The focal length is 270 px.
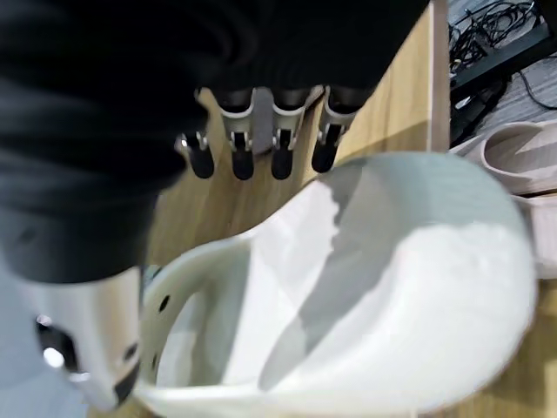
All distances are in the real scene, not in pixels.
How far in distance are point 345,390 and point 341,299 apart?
0.033 m

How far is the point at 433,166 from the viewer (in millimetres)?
103

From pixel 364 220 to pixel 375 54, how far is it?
0.063 m

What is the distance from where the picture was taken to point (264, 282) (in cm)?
15.2

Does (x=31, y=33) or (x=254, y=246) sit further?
(x=254, y=246)

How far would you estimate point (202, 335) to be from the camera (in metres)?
0.156

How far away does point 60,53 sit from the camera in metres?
0.042

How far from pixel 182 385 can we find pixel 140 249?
0.111m

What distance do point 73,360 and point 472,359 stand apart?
10.8 centimetres

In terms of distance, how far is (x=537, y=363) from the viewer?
31.9 cm

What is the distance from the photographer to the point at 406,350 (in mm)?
80

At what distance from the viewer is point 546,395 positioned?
0.998 ft

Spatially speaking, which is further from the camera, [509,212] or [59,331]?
[509,212]

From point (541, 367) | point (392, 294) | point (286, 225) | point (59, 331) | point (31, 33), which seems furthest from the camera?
point (541, 367)

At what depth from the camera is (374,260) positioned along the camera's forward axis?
102mm

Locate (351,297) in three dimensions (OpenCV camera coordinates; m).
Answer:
(0.032, 0.028, 0.104)

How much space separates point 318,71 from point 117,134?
0.051m

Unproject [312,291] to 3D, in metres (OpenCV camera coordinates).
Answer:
(0.021, 0.031, 0.124)

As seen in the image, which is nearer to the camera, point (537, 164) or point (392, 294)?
point (392, 294)

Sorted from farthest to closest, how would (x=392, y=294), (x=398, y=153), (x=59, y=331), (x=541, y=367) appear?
(x=541, y=367) > (x=398, y=153) > (x=392, y=294) > (x=59, y=331)

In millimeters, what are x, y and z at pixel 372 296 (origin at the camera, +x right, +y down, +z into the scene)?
(36, 25, 94)

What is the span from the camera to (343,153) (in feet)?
0.709
